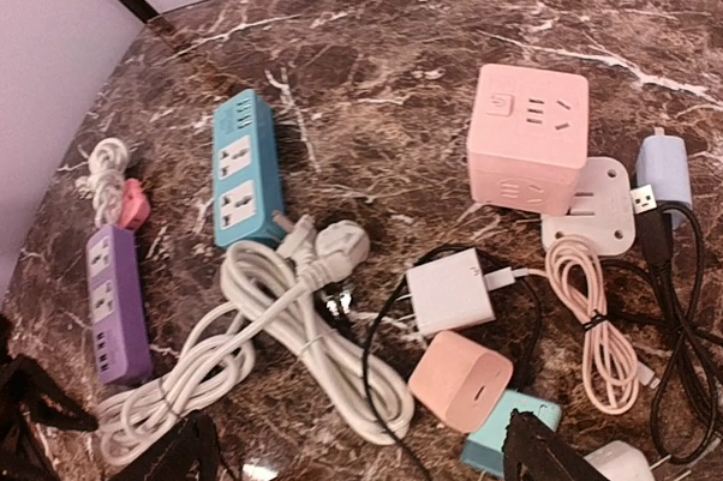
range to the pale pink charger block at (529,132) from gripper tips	156 mm
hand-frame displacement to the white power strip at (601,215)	right by 139 mm, up by 3 mm, forward by 134 mm
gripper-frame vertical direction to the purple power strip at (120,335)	down
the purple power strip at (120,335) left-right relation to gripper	left
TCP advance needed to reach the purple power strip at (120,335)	180 mm
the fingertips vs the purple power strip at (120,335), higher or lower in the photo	lower
